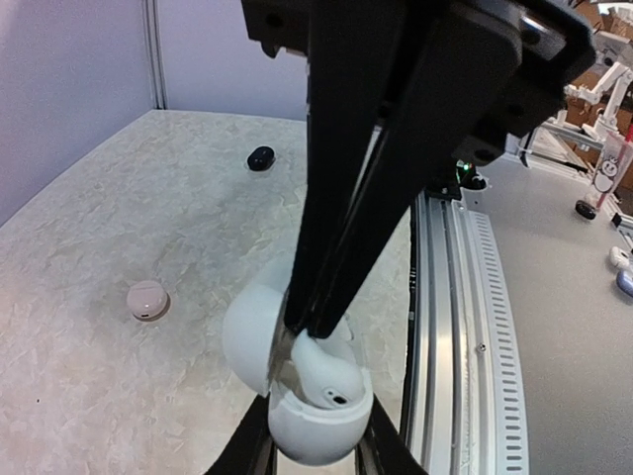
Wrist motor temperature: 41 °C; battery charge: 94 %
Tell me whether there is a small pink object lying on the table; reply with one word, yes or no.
Yes
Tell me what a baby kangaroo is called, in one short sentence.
A baby kangaroo is called a joey.
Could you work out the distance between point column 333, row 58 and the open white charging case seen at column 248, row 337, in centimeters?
5.7 cm
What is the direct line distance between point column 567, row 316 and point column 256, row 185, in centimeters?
53.1 cm
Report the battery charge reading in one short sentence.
The battery charge is 94 %.
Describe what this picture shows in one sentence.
Black gripper fingers reach into an open white earbud case held above a pale marbled table, with a small rounded pink item and a small black item lying behind it.
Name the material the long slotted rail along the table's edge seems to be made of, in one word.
Metal
